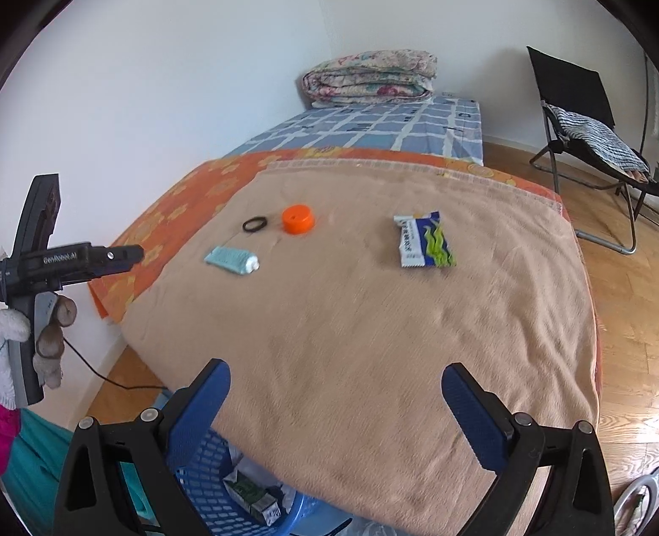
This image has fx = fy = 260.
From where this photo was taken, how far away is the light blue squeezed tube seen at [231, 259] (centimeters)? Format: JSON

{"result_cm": 35.9}

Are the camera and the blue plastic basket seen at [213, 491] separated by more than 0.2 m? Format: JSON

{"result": true}

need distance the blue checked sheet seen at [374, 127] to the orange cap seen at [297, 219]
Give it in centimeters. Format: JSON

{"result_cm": 67.5}

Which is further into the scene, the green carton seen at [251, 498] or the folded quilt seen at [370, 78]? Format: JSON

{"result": "folded quilt"}

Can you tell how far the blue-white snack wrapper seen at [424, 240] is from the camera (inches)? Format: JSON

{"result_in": 11.9}

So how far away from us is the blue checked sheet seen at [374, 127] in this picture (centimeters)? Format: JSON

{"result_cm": 83.7}

